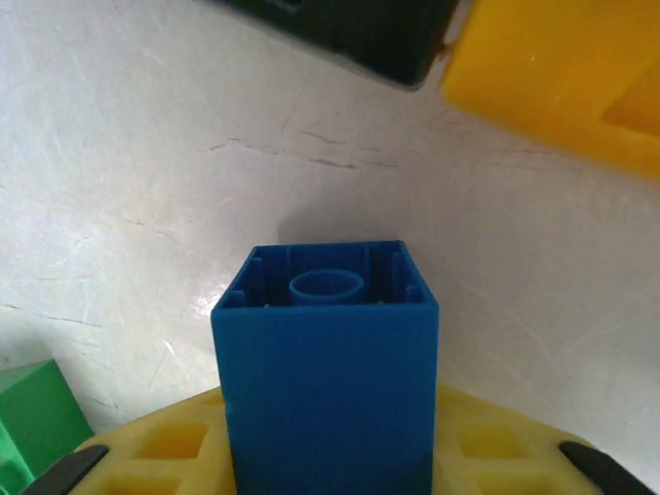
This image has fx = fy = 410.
camera-to-blue square lego at (326,352) distance (centimetres):
5.6
closer to camera (the spot at pixel (232,211) vs the spot at pixel (560,136)):
spot at pixel (560,136)
larger camera distance the spot at pixel (241,211) or the spot at pixel (54,443):
spot at pixel (54,443)
